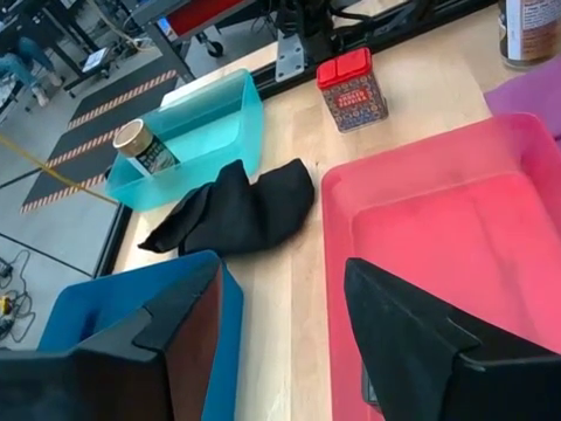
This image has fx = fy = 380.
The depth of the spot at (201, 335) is 7.7 cm.
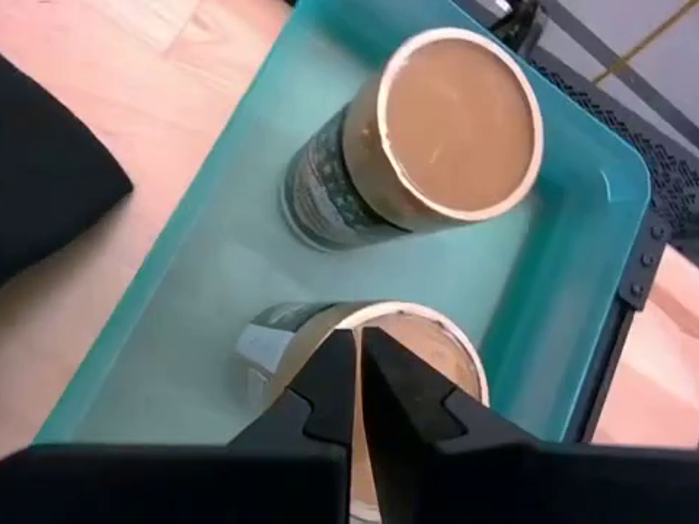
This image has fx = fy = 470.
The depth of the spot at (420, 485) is 6.3 cm.
